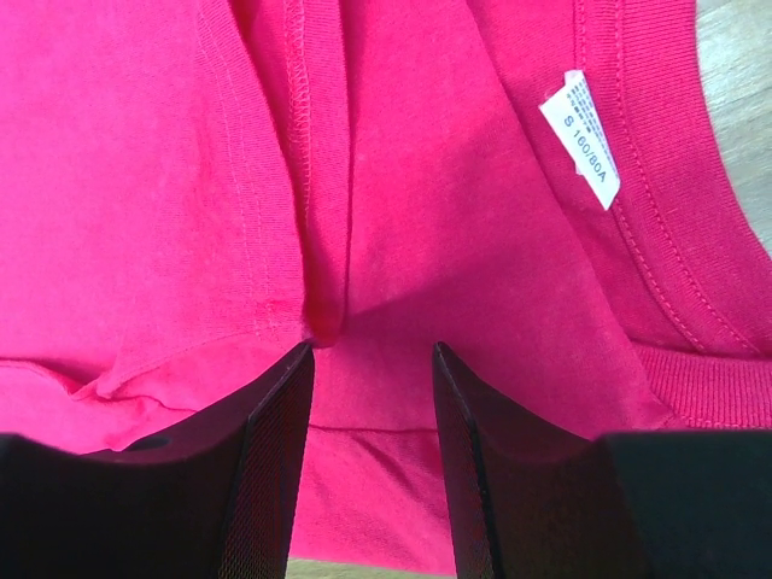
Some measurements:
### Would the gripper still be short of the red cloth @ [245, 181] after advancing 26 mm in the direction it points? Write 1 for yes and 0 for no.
1

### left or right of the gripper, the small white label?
Right.

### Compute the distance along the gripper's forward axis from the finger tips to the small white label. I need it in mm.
8 mm.

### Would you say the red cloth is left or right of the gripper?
Left.

